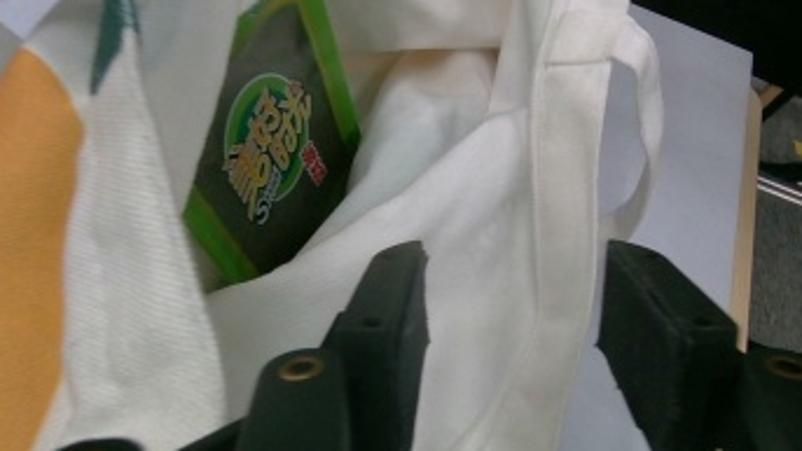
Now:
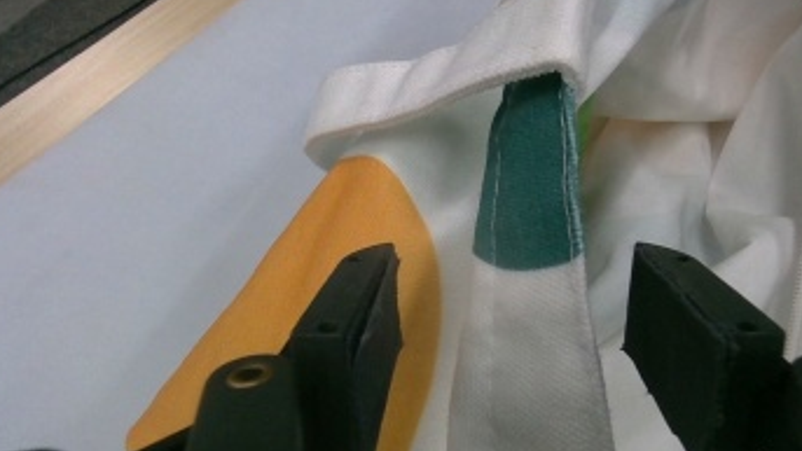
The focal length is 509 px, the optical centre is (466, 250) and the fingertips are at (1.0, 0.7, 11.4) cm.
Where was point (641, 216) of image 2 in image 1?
[402, 125]
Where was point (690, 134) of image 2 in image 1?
[465, 59]
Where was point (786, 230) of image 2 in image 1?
[521, 114]
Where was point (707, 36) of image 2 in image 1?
out of view
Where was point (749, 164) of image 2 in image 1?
[510, 75]
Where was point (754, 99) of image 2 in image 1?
[512, 20]
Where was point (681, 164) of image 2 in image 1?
[452, 85]
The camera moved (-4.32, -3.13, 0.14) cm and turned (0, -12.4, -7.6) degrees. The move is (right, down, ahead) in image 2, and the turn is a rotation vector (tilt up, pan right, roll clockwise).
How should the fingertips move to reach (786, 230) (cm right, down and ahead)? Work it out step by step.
Same point in image 1: (521, 114)
Lens distortion: small
Without the rotation = (521, 114) rotated by (0, 12.4, 7.6) degrees = (656, 123)
Parallax in x = 656 − 786 = -130 px
Pixels from centre = 656 − 466 = 190 px
Depth = (focal length × move right − pixels from centre × move ahead) / parallax = (509 × (-4.32) − 190 × 0.14) / (-130) = (-2198.88 − 26.6) / (-130) = -2225.48 / (-130) = 17.1 cm
Right of the camera = (x − centre x) × depth / focal length = (786 − 466) × 17.1 / 509 = 10.8 cm
Down from the camera = (y − centre y) × depth / focal length = (230 − 250) × 17.1 / 509 = -0.7 cm
From the fingertips = (right, down, depth) − fingertips = (10.8, -0.7, 17.1) − (1.0, 0.7, 11.4) = (9.8, -1.4, 5.7) cm
Between the fingers? no
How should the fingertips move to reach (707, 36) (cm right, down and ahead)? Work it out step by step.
Same point in image 1: out of view, so can't triangulate
Depth ≈ 24.6 cm
Right of the camera ≈ 11.8 cm
Down from the camera ≈ -10.5 cm
From the fingertips = (right, down, depth) − fingertips = (11.8, -10.5, 24.6) − (1.0, 0.7, 11.4) = (10.8, -11.2, 13.2) cm
Between the fingers? no
